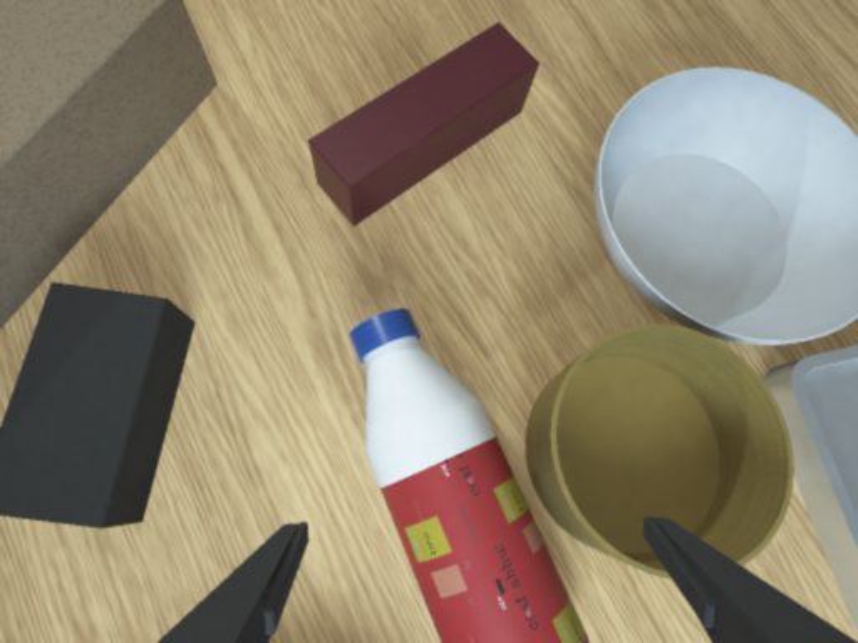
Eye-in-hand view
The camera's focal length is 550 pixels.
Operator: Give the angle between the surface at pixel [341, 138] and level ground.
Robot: 0°
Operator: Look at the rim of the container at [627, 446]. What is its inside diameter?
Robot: 9.7 centimetres
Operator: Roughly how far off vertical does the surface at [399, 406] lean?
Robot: 59°
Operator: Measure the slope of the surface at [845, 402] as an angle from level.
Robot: 0°
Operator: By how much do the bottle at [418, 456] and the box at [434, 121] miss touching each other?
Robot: 6.2 centimetres
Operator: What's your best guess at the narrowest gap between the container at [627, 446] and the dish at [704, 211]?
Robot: 0.8 centimetres
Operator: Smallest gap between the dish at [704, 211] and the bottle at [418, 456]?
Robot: 9.2 centimetres
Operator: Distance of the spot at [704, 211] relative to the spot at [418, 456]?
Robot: 22.1 centimetres
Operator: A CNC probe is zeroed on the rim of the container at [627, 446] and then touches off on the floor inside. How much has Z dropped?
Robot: 4.4 centimetres
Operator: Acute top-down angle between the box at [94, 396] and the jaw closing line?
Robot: 82°
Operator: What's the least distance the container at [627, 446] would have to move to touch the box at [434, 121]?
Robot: 12.5 centimetres
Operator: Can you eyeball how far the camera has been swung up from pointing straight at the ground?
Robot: 17°
